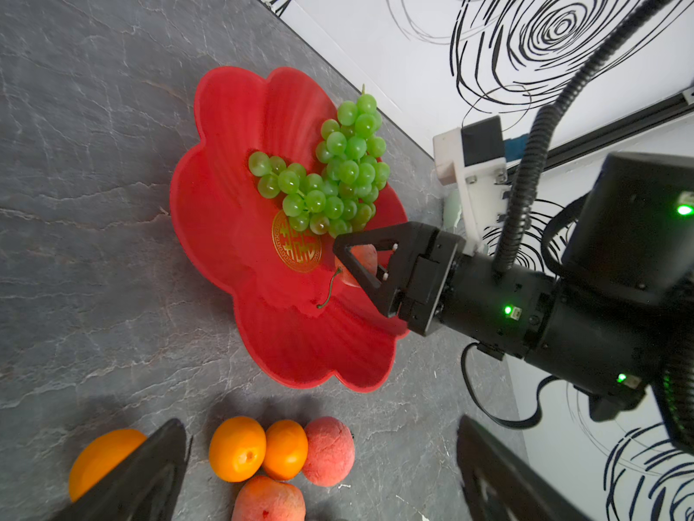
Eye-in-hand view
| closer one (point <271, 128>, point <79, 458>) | Point <79, 458>. |
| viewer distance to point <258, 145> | 244 millimetres. |
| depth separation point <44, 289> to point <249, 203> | 106 millimetres. |
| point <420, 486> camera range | 322 millimetres. |
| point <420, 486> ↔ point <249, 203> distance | 330 millimetres. |
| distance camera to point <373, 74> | 474 millimetres. |
